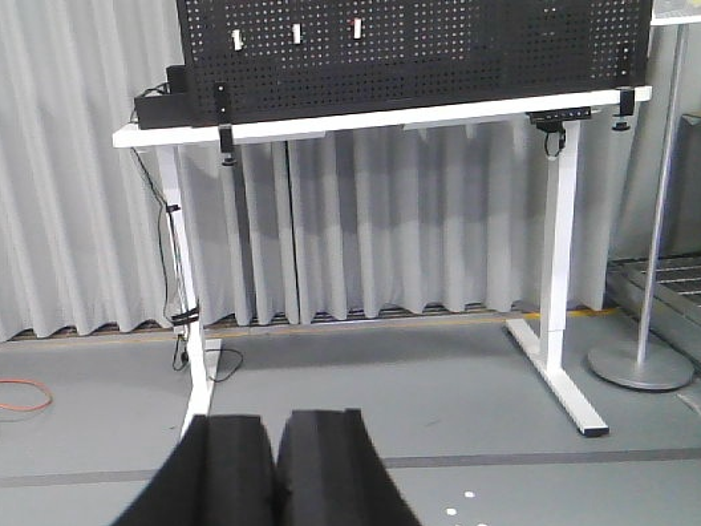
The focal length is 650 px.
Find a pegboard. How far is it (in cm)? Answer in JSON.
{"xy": [414, 52], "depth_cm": 139.0}
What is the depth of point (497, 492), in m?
1.483
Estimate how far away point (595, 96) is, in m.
1.398
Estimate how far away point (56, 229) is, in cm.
226.1
